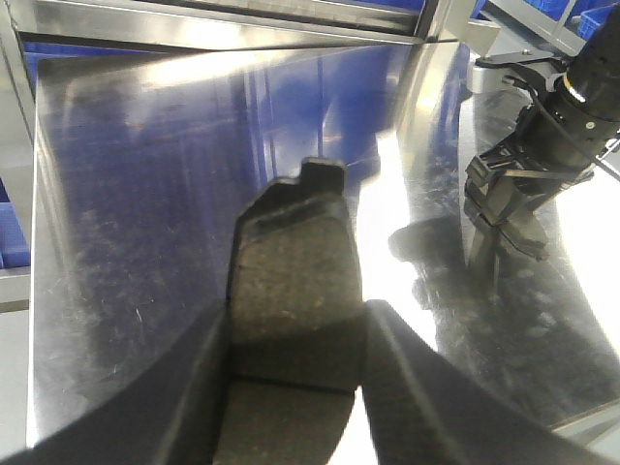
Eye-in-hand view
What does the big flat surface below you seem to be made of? Polished metal, perhaps stainless steel
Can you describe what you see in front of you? I see a shiny, reflective surface with blue and dark tones mirrored in it. My dark gripper reaches in from the bottom of the view, and a black mechanical device with a claw-like part is at the upper right. A blue area shows beyond the surface's edges.
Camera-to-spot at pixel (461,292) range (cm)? In this image, the depth of the spot at pixel (461,292) is roughly 39.9 centimetres.
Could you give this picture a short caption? Black robotic parts over a reflective surface
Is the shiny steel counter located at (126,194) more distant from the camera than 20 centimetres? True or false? true
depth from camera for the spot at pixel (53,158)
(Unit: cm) In camera coordinates, the spot at pixel (53,158) has a depth of 45.0 centimetres.
